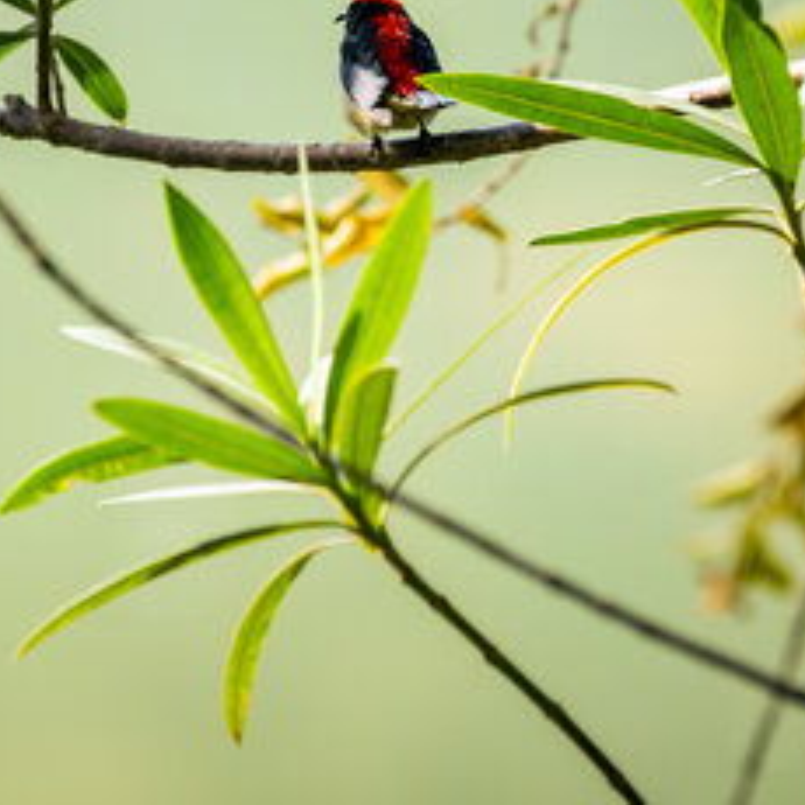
Operator: Estimate how far from the lens the narrow leaf seen at (586, 113) is. (in meters) No need to be exact. Use a full sentence.
Robot: The narrow leaf seen at (586, 113) is at a depth of 0.74 m.
Operator: Tell me how far into the scene pixel (309, 467) sits, measured from the camera. (in meters) No need to be exact. Use a full sentence.
Robot: The camera depth at pixel (309, 467) is 0.67 m.
Operator: How far apart are pixel (309, 467) and the narrow leaf seen at (586, 113) in real space, point to point? (in meters) No need to be exact. Use a full sentence.
Robot: The actual distance between pixel (309, 467) and the narrow leaf seen at (586, 113) is close to 0.19 m.
